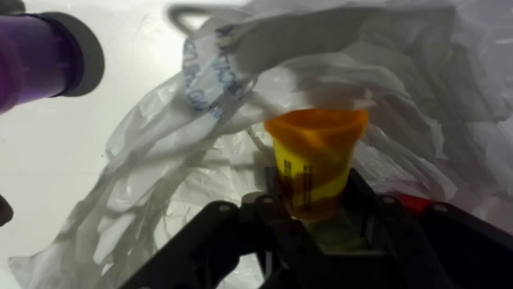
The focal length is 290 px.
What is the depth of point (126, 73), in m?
0.17
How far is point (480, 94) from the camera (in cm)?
15.7
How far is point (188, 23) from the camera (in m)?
0.16
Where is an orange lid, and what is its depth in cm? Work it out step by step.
Location: (315, 133)
Edges: (265, 128), (364, 128)
Apparent size = 364 - 265 = 99 px
Physical size: about 4.4 cm
Depth = focal length * physical size / apparent size = 290 * 4.4 / 99 = 12.9 cm
